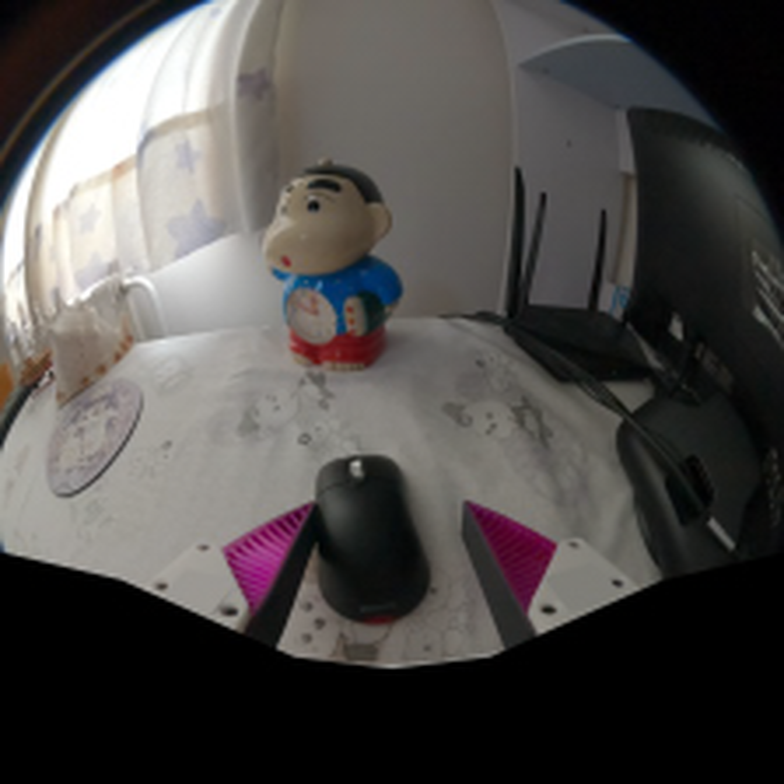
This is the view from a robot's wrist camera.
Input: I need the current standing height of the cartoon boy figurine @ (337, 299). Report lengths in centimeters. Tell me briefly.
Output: It stands 21cm high.
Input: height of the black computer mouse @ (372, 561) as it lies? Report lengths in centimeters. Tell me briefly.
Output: It's 3cm tall.
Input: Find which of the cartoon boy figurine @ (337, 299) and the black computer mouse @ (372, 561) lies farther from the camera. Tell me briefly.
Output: The cartoon boy figurine, I'd say.
